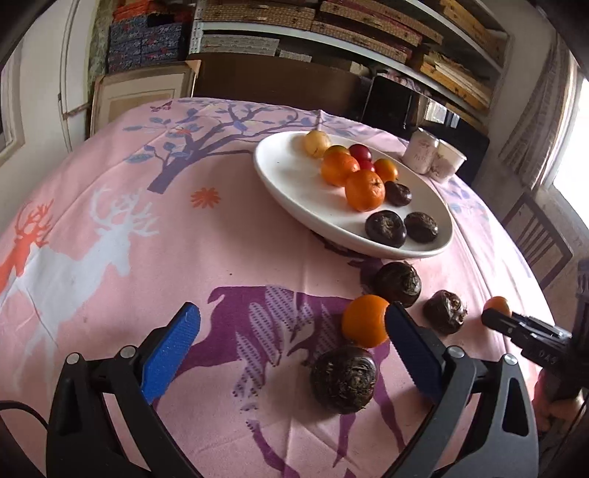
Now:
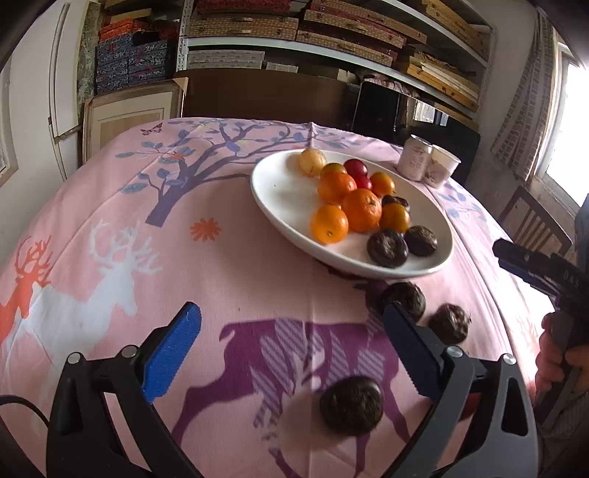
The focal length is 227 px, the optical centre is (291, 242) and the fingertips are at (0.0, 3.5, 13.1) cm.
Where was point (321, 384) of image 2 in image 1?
[308, 356]
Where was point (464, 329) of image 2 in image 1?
[460, 318]
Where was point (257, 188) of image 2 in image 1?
[260, 163]
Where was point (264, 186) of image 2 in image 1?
[267, 162]
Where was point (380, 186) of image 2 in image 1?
[384, 172]
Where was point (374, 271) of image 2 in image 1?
[370, 246]
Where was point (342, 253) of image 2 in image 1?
[340, 227]
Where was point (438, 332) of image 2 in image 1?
[433, 319]
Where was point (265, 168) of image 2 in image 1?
[269, 145]
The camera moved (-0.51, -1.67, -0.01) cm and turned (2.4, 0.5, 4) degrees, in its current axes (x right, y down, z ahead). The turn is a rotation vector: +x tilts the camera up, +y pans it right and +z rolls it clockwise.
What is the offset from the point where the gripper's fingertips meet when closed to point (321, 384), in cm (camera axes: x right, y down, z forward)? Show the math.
Match in image 1: (308, 356)
Lens distortion: too large to triangulate
Depth ≈ 12.9 cm
Right of the camera ≈ 2.0 cm
Down from the camera ≈ 9.5 cm
From the fingertips = (right, down, depth) − fingertips = (2.0, 9.5, 12.9) − (0.0, 3.5, 13.1) = (2.0, 6.0, -0.2) cm
Between the fingers? no
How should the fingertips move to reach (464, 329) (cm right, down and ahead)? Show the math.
Match in image 1: (460, 318)
Lens distortion: too large to triangulate
Depth ≈ 15.1 cm
Right of the camera ≈ 15.9 cm
Down from the camera ≈ 8.0 cm
From the fingertips = (right, down, depth) − fingertips = (15.9, 8.0, 15.1) − (0.0, 3.5, 13.1) = (15.9, 4.5, 2.0) cm
Between the fingers? no
